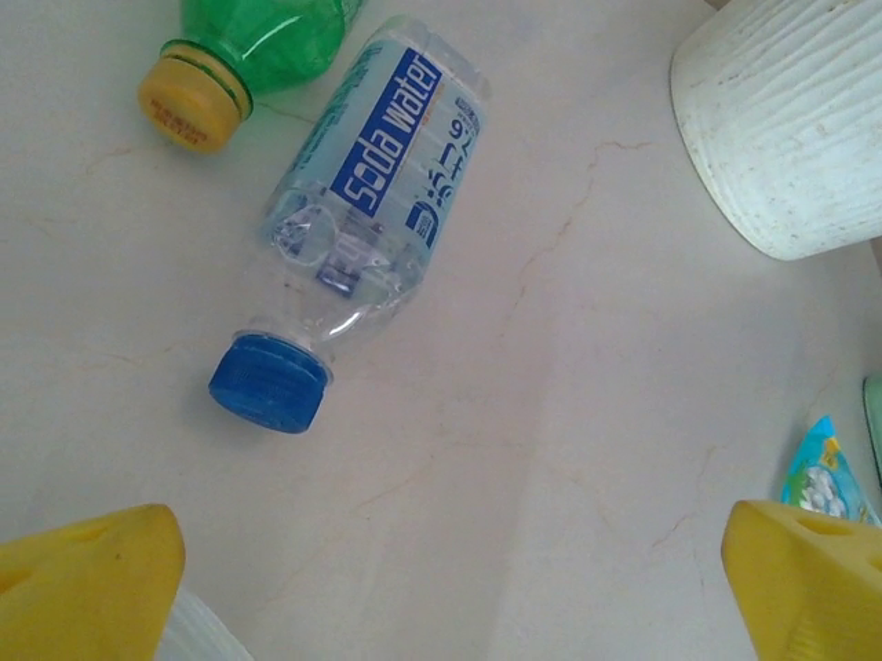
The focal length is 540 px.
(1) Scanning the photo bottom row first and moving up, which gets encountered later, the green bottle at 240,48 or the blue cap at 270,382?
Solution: the green bottle
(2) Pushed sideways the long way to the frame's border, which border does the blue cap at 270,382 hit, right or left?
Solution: right
